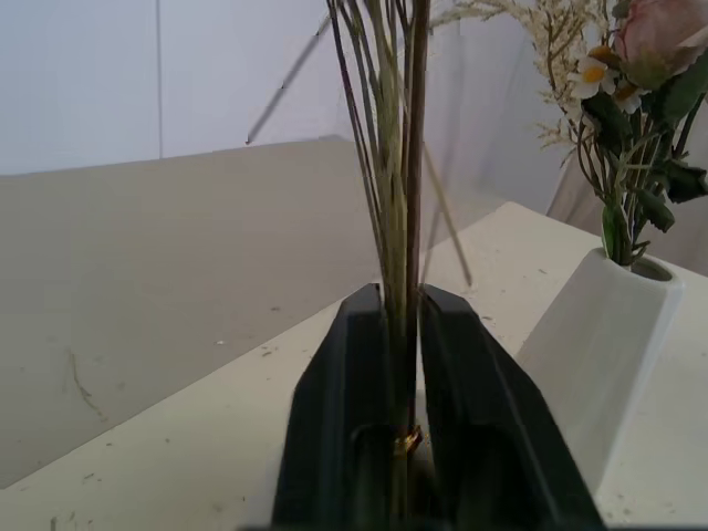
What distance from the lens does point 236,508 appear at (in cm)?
21.7

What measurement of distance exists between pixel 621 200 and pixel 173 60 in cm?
57.8

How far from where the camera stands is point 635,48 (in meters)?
0.17

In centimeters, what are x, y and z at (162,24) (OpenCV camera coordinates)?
(-24.4, -30.9, 54.2)

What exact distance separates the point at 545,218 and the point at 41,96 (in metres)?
0.74

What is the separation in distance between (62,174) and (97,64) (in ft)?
0.46

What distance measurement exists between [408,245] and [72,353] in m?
0.29

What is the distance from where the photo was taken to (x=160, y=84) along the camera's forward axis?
22.63 inches

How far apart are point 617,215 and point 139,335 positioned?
31.0 cm

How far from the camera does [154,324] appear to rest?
328 mm

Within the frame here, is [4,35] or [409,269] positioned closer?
[409,269]

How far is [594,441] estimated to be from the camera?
233 millimetres

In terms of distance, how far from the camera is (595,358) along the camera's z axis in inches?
8.41

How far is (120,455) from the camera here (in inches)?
9.11

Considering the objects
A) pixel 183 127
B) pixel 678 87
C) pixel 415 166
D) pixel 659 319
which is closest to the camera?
pixel 415 166

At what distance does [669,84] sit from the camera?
0.556 feet

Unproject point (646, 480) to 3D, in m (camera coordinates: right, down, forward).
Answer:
(0.188, 0.137, 0.278)

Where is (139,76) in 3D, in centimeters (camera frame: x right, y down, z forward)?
(-27.5, -24.6, 54.8)

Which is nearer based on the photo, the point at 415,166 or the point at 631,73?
the point at 415,166

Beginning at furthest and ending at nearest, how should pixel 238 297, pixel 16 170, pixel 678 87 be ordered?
pixel 16 170, pixel 238 297, pixel 678 87

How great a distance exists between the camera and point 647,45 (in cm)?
16.5

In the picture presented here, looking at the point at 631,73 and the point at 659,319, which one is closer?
the point at 631,73

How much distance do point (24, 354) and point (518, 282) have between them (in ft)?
1.50
